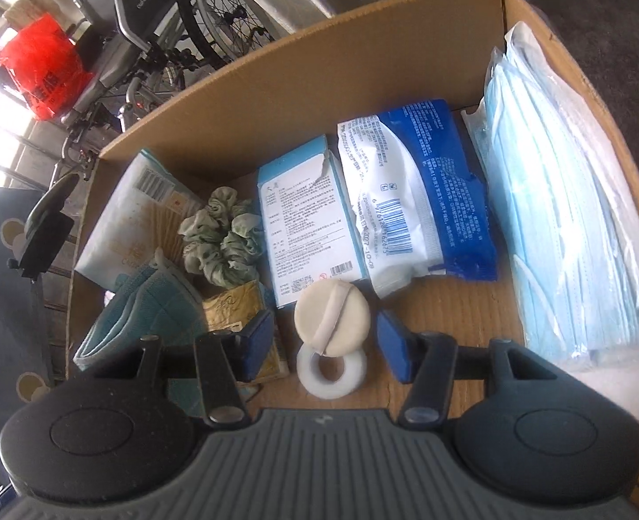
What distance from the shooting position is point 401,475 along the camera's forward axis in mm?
46

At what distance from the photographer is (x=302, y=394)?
0.719ft

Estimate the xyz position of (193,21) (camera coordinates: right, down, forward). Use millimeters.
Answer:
(-338, -624, 662)

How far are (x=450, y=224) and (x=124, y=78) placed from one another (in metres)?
0.78

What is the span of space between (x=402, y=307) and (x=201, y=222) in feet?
0.57

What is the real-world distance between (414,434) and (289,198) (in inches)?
8.82

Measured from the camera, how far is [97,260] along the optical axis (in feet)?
0.78

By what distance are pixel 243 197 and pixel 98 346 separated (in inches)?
7.31

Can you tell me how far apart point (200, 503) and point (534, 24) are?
237mm

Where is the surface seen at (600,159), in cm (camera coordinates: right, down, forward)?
(12.5, -4.3, 10.2)

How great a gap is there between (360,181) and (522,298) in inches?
5.22

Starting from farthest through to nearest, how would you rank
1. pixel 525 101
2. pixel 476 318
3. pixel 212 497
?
1. pixel 476 318
2. pixel 525 101
3. pixel 212 497

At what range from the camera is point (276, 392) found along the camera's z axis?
222mm

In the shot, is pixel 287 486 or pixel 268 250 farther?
pixel 268 250

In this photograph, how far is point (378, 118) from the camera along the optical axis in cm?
21.5

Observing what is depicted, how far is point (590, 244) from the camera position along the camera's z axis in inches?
4.60

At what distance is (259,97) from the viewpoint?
22.8 centimetres

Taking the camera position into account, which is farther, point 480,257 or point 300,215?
point 300,215

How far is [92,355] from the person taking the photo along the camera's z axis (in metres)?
0.21

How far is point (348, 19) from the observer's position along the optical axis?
17.2 centimetres

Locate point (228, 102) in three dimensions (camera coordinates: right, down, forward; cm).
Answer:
(-7.1, -12.2, 23.0)

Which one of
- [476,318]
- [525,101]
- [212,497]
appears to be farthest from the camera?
[476,318]

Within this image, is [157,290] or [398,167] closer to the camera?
[398,167]
